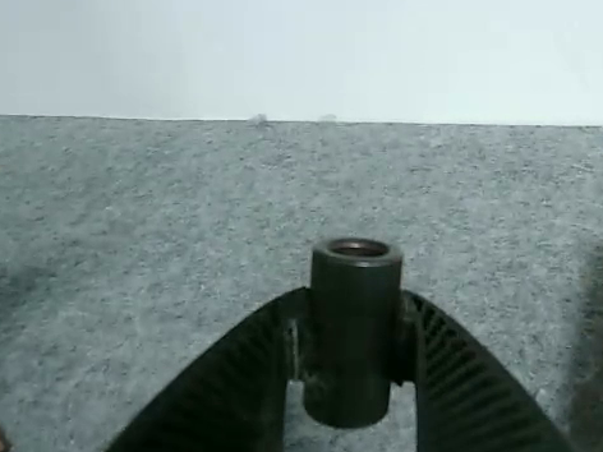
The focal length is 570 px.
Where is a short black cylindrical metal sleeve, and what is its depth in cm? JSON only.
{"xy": [357, 271], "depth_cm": 11.7}
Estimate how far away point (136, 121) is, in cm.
51.8
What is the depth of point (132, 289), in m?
0.328
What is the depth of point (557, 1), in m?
0.389
